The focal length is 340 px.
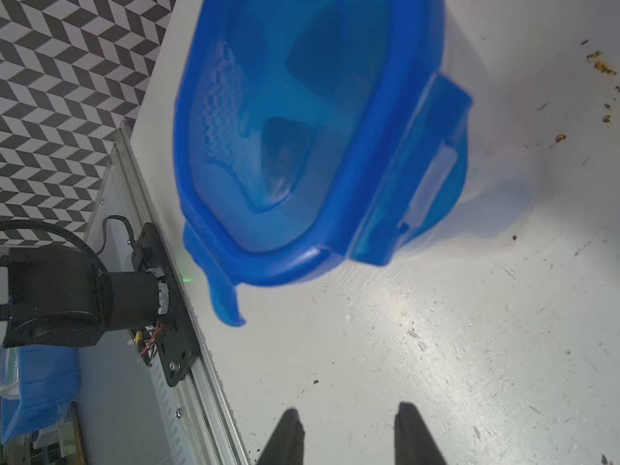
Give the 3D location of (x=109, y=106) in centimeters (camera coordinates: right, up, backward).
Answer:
(-30.9, 18.2, -54.7)

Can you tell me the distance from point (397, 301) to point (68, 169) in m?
0.594

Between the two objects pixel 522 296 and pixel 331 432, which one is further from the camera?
pixel 331 432

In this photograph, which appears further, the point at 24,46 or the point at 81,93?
the point at 81,93

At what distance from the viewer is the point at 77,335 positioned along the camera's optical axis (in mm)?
349

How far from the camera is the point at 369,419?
0.727 ft

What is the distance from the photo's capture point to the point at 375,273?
0.736 feet

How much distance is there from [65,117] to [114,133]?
0.214ft

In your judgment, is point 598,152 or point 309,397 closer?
point 598,152

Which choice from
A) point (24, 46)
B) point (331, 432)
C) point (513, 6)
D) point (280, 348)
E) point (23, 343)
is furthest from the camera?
point (24, 46)

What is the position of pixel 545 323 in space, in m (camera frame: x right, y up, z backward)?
(0.113, -0.041, -0.159)

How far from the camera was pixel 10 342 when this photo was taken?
0.310 meters

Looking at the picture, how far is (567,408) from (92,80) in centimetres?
63.2

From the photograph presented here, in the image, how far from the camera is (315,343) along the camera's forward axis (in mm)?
257

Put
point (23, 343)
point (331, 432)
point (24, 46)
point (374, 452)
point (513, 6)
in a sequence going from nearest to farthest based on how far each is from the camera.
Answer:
point (513, 6) < point (374, 452) < point (331, 432) < point (23, 343) < point (24, 46)

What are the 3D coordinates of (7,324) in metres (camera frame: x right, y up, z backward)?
(-0.252, -0.072, -0.301)

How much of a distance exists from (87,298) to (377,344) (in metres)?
0.286

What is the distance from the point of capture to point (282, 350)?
0.920 ft

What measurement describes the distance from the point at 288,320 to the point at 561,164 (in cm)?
20.6

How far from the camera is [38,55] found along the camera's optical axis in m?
0.468

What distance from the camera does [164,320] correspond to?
0.402 metres

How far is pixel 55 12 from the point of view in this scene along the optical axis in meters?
0.449

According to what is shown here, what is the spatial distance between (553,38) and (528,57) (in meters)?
0.012
